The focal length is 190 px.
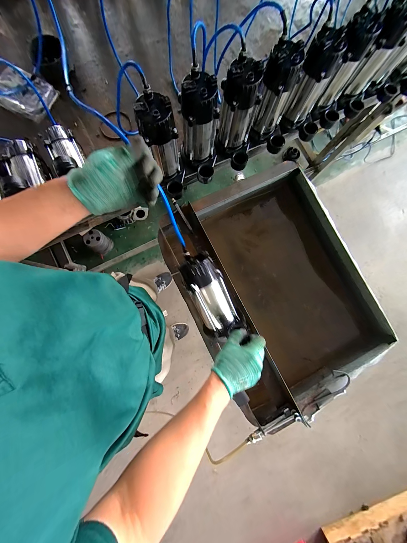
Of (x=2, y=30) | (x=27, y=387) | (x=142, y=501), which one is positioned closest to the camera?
(x=27, y=387)

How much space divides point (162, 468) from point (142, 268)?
1192 mm

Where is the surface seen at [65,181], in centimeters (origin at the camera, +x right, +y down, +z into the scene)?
(-20.9, -13.6, 29.5)

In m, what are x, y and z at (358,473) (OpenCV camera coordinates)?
(0.991, 1.289, 1.242)

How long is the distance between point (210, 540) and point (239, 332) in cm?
171.7

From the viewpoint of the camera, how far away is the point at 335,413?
4.396 ft

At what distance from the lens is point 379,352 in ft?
2.12

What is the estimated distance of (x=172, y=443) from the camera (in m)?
0.33

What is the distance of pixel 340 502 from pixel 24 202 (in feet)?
7.07

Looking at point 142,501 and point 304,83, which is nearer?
point 142,501

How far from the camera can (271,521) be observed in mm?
1238

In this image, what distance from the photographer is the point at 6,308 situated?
0.18 meters

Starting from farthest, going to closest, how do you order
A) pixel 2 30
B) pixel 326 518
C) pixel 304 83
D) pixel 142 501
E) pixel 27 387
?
pixel 326 518, pixel 2 30, pixel 304 83, pixel 142 501, pixel 27 387

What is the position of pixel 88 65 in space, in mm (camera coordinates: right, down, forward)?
(-411, -734, 694)

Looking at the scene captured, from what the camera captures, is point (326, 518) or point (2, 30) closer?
point (2, 30)

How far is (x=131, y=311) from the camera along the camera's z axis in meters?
0.37

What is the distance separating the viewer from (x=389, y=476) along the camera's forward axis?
4.122 feet

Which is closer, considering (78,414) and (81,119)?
(78,414)

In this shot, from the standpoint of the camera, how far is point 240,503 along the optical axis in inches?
49.02

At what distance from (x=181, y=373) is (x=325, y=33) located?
1.56 metres

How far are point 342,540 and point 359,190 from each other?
2.33 metres

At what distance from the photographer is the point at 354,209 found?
159.7 cm

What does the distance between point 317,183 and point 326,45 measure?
1.25m
